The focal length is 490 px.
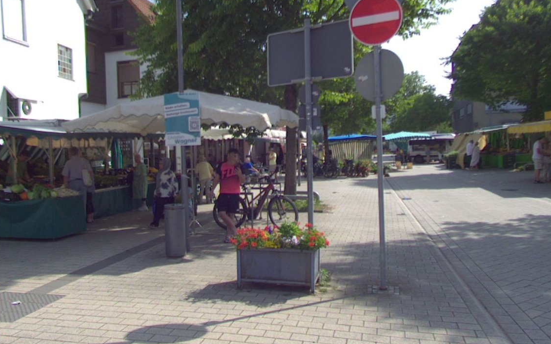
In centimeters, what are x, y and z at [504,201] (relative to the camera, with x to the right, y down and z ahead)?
(651, 81, 1450)

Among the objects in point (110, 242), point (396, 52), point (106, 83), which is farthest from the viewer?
point (106, 83)

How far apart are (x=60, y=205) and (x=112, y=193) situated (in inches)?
147

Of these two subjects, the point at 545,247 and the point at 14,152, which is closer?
the point at 545,247

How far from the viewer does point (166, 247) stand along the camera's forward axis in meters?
8.29

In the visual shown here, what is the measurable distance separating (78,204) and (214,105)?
367 centimetres

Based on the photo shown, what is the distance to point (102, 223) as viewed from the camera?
11332 mm

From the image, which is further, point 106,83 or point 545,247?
point 106,83

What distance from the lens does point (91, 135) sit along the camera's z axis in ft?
30.8

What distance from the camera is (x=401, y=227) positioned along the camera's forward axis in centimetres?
1031

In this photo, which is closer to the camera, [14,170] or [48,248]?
[48,248]

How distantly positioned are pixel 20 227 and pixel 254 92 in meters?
6.75

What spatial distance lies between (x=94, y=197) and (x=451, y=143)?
1371 inches

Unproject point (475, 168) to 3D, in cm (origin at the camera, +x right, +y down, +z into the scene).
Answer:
(1208, -20, 3071)

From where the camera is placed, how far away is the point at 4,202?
888cm

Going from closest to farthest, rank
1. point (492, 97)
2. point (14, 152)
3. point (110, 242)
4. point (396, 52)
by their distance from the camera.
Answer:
point (396, 52), point (110, 242), point (14, 152), point (492, 97)

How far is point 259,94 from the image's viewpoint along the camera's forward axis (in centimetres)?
1289

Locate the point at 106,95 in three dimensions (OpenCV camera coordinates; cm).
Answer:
(-795, -351, 2234)

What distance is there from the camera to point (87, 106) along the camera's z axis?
2122 centimetres

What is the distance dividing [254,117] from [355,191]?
1250cm

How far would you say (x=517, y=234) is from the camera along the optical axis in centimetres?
929

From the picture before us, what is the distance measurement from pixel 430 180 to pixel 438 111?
46818mm

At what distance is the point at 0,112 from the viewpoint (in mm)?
14042
